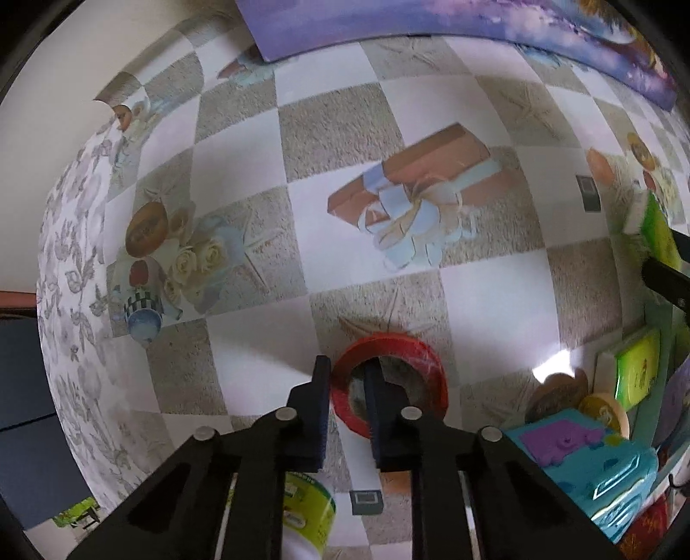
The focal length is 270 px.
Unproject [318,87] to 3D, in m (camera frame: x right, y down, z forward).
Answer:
(-0.016, -0.136, 0.132)

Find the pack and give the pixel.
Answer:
(658, 228)

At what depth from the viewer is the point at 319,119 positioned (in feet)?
0.43

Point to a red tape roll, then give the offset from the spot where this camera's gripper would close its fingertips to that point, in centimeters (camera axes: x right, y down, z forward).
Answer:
[425,366], offset (3.9, -0.2, -1.3)

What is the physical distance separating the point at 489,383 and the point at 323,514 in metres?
0.11

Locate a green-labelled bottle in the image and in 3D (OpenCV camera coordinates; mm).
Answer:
(311, 508), at (-16, 102, 96)

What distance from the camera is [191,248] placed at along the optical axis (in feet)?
0.47

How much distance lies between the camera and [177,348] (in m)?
0.15

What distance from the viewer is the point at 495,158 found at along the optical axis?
11.7 centimetres

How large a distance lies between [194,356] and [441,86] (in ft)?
0.76

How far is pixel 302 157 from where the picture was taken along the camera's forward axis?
13.3 centimetres

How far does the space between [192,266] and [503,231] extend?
0.18 m

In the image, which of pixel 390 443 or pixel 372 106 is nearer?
pixel 390 443

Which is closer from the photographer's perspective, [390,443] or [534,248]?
[390,443]

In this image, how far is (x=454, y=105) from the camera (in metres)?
0.12

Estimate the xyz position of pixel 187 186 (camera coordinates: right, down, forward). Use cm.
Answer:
(-10.5, -7.4, 14.5)

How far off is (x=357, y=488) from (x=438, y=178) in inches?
7.18

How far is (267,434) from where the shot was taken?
69mm

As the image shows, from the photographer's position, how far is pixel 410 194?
125mm

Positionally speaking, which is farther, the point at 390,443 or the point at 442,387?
the point at 442,387
